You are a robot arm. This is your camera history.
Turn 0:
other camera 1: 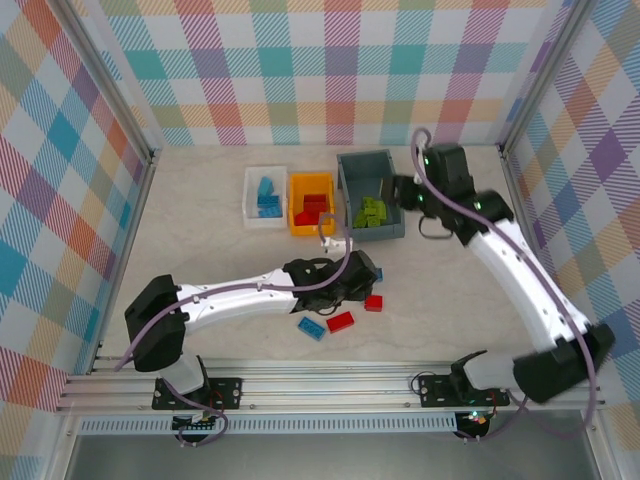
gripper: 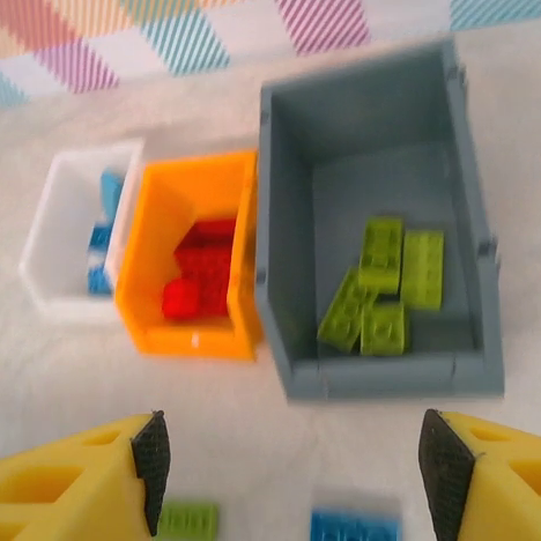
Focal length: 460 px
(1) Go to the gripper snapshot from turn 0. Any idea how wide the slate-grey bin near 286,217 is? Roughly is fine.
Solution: 150 mm
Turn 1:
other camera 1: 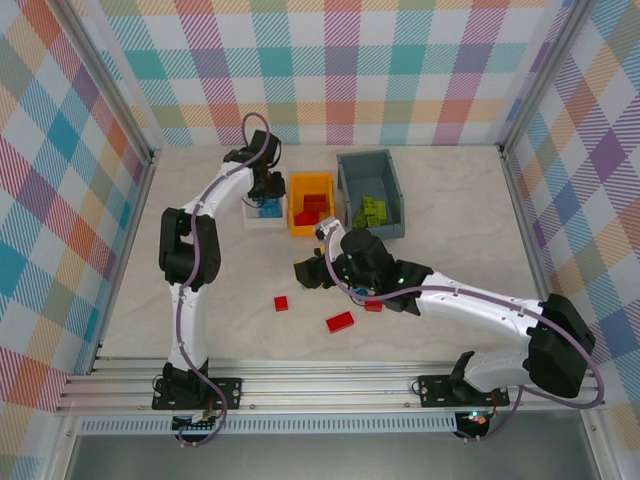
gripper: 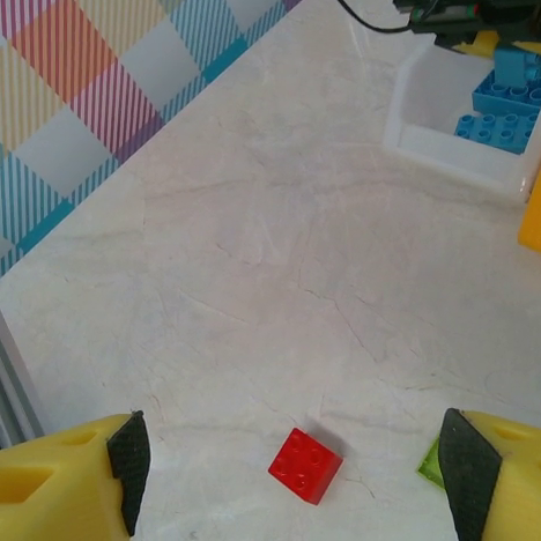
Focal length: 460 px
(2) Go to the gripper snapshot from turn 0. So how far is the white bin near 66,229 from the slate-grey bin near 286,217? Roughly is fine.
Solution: 269 mm
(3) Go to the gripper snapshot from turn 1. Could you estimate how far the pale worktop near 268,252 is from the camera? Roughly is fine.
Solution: 398 mm
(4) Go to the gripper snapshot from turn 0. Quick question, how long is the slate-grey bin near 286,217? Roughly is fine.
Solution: 254 mm
